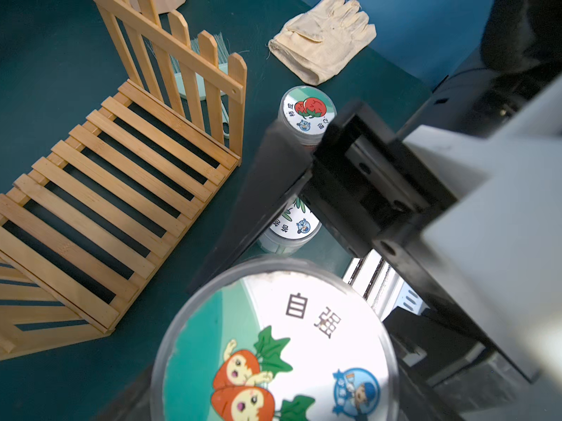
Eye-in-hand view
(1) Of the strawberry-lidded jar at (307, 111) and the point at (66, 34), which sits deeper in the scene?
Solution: point at (66, 34)
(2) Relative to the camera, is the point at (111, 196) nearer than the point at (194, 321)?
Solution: no
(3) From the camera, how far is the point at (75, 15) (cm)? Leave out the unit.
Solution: 40.9
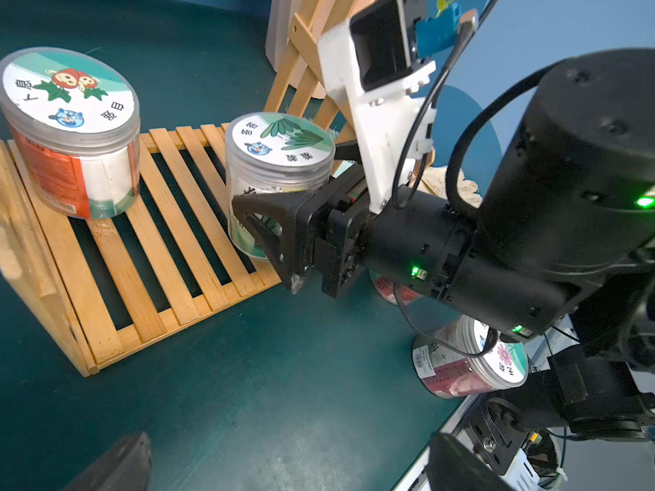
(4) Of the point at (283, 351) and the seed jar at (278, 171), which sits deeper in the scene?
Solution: point at (283, 351)
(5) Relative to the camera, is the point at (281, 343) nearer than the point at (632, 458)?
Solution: yes
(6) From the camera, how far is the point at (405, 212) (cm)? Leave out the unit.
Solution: 19.4
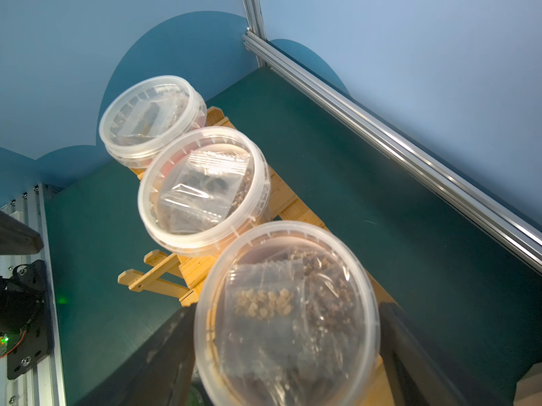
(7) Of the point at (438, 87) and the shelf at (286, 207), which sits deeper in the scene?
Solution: point at (438, 87)
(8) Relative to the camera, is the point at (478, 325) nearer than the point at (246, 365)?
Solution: no
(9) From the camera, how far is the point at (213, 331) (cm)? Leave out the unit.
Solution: 9.4
